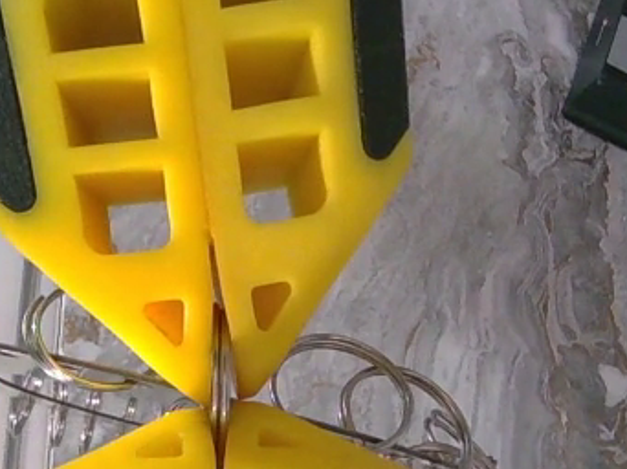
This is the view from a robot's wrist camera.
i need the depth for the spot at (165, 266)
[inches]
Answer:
roughly 3.3 inches
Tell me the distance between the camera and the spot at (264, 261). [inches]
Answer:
roughly 3.4 inches
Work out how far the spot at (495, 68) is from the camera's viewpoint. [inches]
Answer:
roughly 18.5 inches
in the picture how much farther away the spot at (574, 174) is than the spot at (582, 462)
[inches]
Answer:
roughly 2.5 inches
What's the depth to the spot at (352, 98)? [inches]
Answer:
roughly 3.3 inches
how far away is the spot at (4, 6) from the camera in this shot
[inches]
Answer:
roughly 2.9 inches
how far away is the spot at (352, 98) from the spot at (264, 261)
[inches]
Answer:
roughly 0.9 inches
